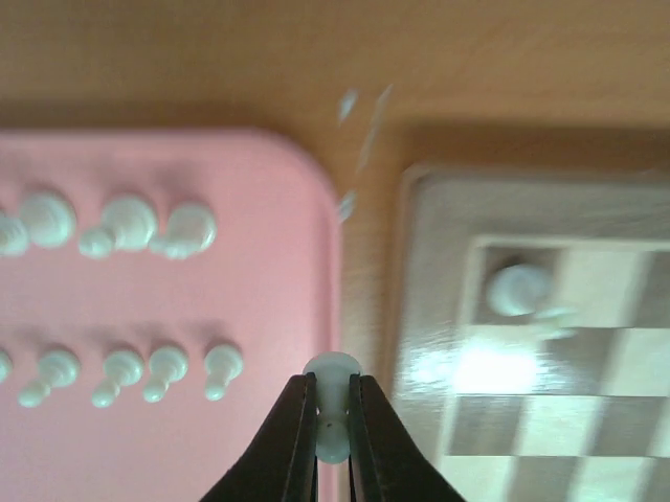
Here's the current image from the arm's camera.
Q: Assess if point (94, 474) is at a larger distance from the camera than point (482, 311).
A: yes
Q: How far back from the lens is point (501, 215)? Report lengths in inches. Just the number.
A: 5.4
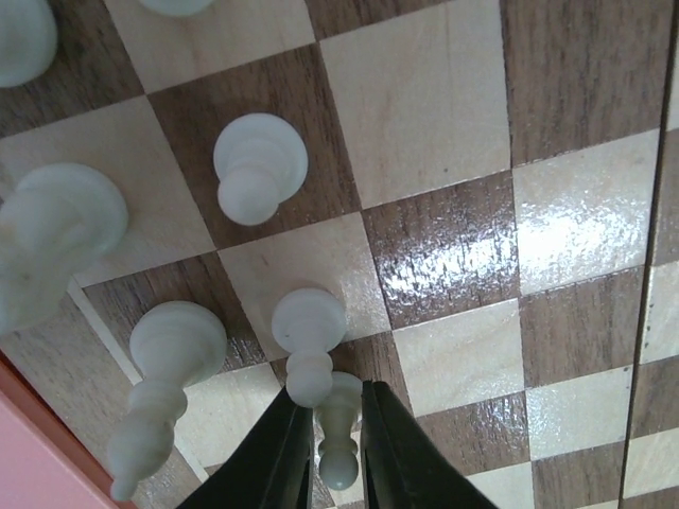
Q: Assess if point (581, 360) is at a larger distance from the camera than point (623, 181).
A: yes
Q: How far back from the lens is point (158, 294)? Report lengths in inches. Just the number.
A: 3.4
